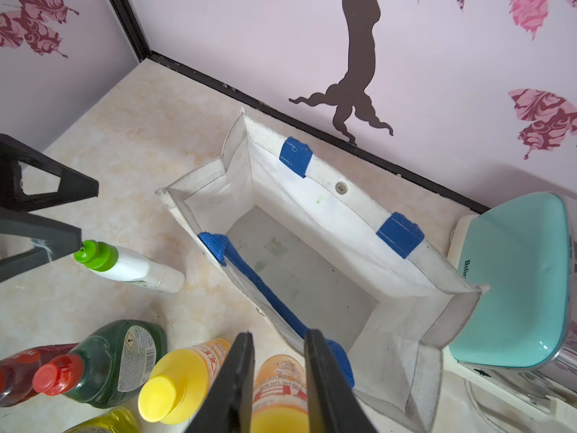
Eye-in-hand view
1. Could you estimate how far pixel (x=365, y=323) is from the camera (m)? Leave out the unit.
0.438
2. What's the distance from my viewpoint to pixel (x=489, y=353) (m)? Leave out the unit.
0.333
3. From the camera's viewpoint, is pixel (x=392, y=133) closer in than pixel (x=434, y=270)?
No
4. From the camera, how far is pixel (x=439, y=65) (m)? Leave out the unit.
0.407
5. Depth reading at pixel (x=484, y=126) (m)? Leave out the unit.
0.455
6. How far is pixel (x=311, y=33) from me, looking through this camera (m)? Leave out the unit.
0.452
7. Let me check the distance from pixel (x=434, y=270) to pixel (x=365, y=323). [m] Leave out the unit.
0.219
